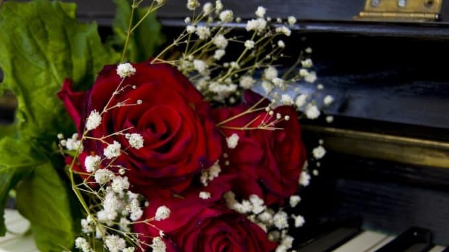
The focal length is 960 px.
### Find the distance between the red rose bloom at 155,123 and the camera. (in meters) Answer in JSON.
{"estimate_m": 0.472}

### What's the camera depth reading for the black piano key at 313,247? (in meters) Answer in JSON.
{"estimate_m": 0.538}

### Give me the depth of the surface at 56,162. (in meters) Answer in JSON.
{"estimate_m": 0.540}

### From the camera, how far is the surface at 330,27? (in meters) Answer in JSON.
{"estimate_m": 0.513}

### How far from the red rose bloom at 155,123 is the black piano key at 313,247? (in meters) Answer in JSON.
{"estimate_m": 0.127}

